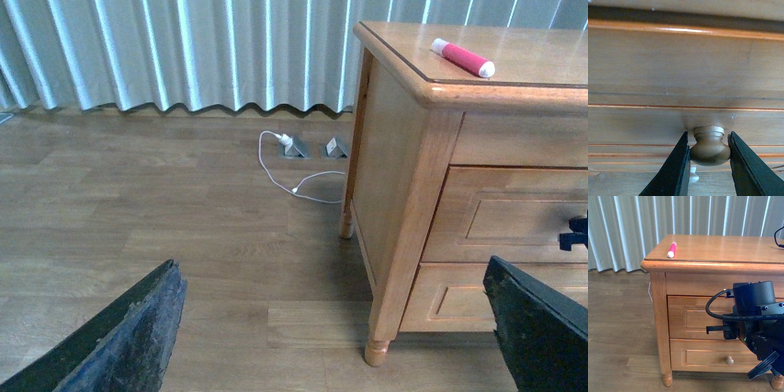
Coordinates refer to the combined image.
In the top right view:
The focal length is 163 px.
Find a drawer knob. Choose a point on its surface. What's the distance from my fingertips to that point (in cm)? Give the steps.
Where the fingertips would meet: at (704, 136), depth ≈ 10.0 cm
Drawer knob: at (710, 147), depth ≈ 8.4 cm
Ahead = object depth - fingertip depth = 8.4 - 10.0 = -1.6 cm
Right of the fingertips ≈ 0.2 cm
Down from the fingertips ≈ 0.2 cm
Total distance = √(ahead² + right² + down²) = √((-1.6)² + 0.2² + 0.2²) = 1.6 cm
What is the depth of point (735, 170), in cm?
7.2
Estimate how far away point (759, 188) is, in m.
0.058
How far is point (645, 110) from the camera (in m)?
0.068
